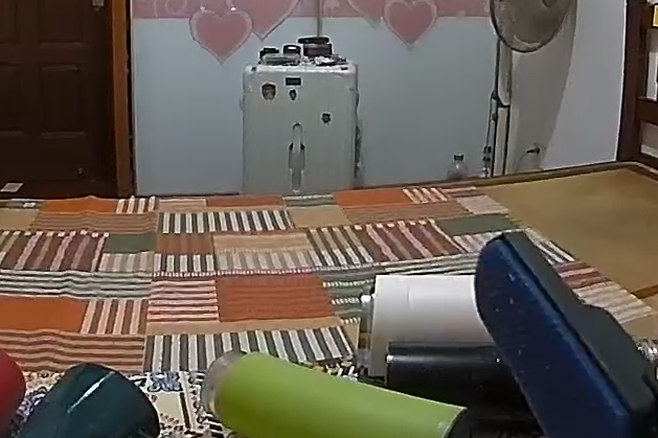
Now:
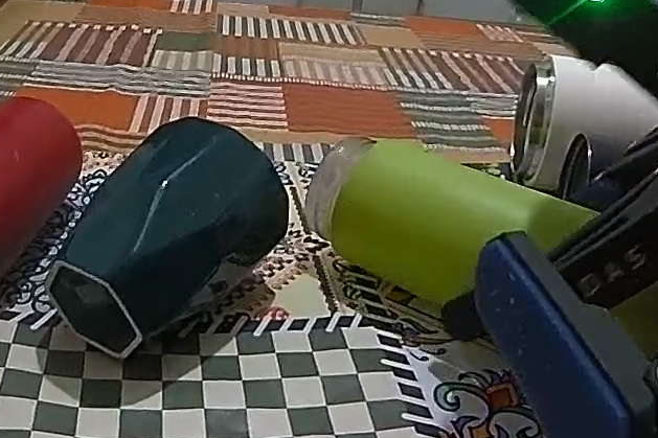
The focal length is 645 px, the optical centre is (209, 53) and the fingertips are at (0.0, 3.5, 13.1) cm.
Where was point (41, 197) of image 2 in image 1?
out of view
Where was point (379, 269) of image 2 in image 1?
out of view
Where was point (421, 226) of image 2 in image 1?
[281, 414]
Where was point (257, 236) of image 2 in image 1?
[140, 434]
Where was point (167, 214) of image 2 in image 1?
[71, 431]
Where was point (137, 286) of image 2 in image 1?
out of view
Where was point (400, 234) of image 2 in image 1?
[268, 419]
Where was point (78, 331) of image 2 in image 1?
out of view
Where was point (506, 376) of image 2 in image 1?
out of view
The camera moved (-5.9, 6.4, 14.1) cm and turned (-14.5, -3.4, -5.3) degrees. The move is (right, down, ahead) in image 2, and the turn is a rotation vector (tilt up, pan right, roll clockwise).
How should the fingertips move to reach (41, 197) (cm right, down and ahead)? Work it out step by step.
Same point in image 1: out of view, so can't triangulate
Estimated depth ~ 27.2 cm
Right of the camera ~ -7.4 cm
Down from the camera ~ 6.3 cm
Offset = (right, down, depth) - fingertips = (-7.4, 6.3, 27.2) - (0.0, 3.5, 13.1) = (-7.4, 2.8, 14.1) cm
Between the fingers? no
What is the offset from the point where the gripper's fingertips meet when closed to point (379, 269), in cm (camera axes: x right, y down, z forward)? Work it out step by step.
Same point in image 1: out of view, so can't triangulate
Estimated depth ~ 26.2 cm
Right of the camera ~ 7.4 cm
Down from the camera ~ 9.4 cm
Offset = (right, down, depth) - fingertips = (7.4, 9.4, 26.2) - (0.0, 3.5, 13.1) = (7.4, 5.9, 13.1) cm
Between the fingers? no
